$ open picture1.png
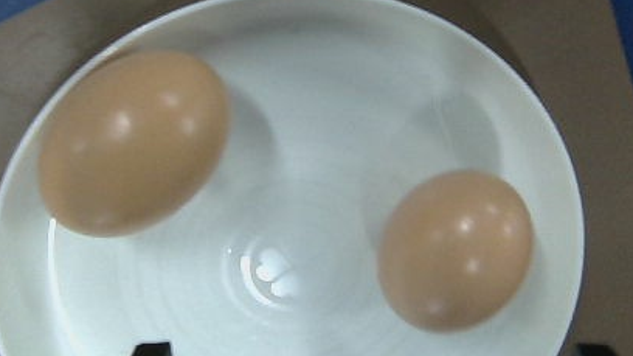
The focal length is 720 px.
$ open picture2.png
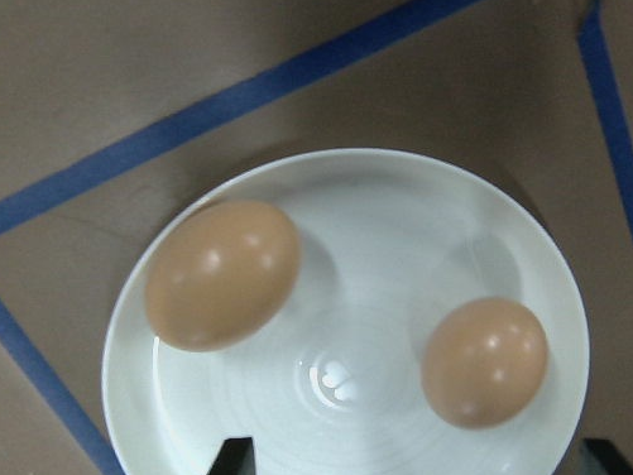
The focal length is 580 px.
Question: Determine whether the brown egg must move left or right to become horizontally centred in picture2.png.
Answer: Right

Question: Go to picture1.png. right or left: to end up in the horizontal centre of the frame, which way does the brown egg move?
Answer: Right

